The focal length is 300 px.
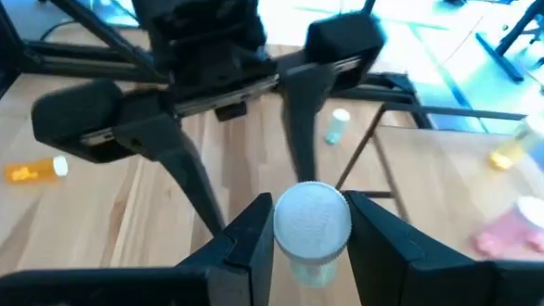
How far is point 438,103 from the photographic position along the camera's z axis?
206.8 centimetres

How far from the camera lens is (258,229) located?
7.5cm

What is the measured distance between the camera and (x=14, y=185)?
0.391 metres

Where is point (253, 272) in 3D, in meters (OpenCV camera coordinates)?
(-0.004, 0.025, 0.064)

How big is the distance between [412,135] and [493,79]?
271.5 cm

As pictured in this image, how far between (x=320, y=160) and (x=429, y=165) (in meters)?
0.198

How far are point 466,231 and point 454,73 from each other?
2562mm

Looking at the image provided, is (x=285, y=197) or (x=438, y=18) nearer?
(x=285, y=197)

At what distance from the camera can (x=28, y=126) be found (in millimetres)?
453

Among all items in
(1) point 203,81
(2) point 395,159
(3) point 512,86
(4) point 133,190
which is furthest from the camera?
(3) point 512,86

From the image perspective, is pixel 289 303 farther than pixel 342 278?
No

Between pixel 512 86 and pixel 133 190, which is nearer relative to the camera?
pixel 133 190

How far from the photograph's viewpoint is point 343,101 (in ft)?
1.973

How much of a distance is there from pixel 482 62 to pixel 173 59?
3.153m

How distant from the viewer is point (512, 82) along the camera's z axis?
241.6 centimetres

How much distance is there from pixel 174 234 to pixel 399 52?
2536mm

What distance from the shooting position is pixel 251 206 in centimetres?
9.3

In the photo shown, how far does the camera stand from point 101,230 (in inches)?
14.59

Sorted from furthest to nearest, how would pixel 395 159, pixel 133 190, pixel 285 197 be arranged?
pixel 133 190
pixel 395 159
pixel 285 197

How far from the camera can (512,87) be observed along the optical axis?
7.740ft

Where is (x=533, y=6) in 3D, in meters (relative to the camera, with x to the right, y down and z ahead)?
(2.175, -1.226, 2.402)

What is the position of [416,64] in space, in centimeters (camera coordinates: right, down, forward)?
(115.5, -70.9, 234.8)

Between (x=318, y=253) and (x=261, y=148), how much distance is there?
0.406 metres
